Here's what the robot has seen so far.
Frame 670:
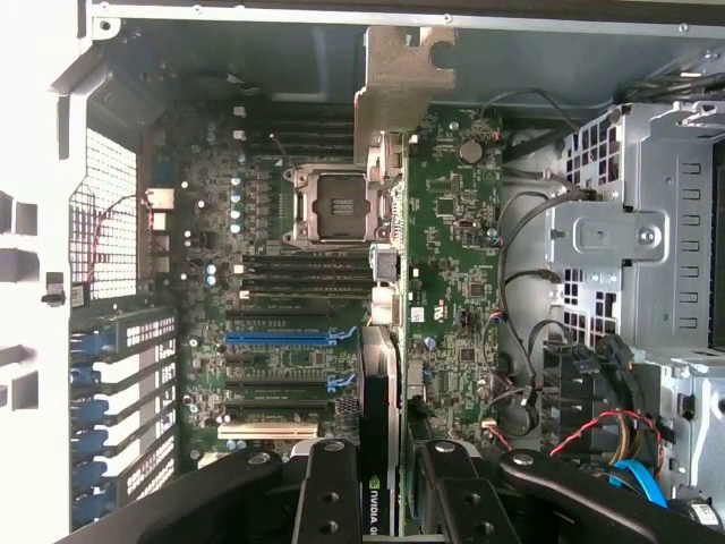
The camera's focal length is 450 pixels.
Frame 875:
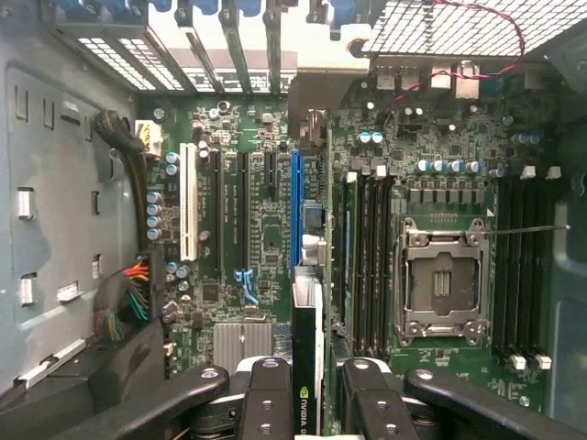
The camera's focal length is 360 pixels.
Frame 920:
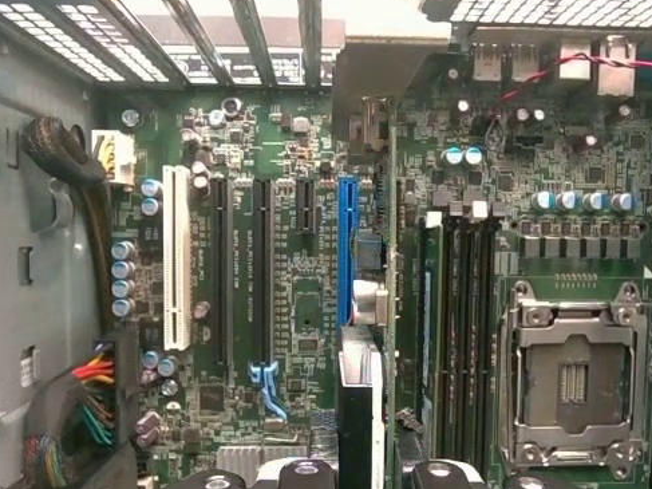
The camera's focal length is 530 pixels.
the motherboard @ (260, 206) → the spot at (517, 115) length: 13.0 cm.
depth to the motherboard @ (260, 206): 25.7 cm.
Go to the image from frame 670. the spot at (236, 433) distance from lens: 38.4 cm.
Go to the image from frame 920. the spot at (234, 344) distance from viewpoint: 25.9 cm.
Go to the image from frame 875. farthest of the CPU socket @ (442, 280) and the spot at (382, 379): The CPU socket @ (442, 280).
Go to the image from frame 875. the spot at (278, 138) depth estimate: 27.6 cm.
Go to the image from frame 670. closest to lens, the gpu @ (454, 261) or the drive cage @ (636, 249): The drive cage.
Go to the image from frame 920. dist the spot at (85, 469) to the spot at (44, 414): 3.0 cm.
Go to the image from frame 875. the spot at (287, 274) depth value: 28.1 cm.
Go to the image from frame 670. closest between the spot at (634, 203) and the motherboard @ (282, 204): The spot at (634, 203).
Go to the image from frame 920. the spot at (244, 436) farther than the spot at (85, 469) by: 5.5 cm.
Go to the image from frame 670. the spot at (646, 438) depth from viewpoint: 32.4 cm.
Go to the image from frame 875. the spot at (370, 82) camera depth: 26.8 cm.
